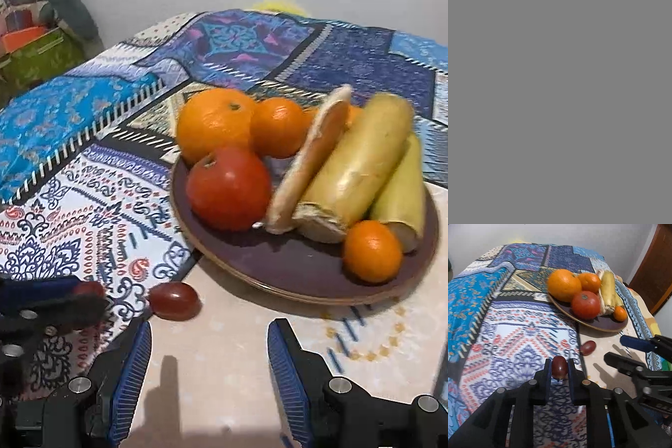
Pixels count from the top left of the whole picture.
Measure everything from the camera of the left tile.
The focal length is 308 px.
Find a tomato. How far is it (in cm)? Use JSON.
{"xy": [230, 187], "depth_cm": 15.5}
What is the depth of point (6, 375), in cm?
8.1
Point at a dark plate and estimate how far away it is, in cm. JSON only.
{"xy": [295, 266], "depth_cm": 16.9}
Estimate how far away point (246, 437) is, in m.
0.12
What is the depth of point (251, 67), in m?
0.36
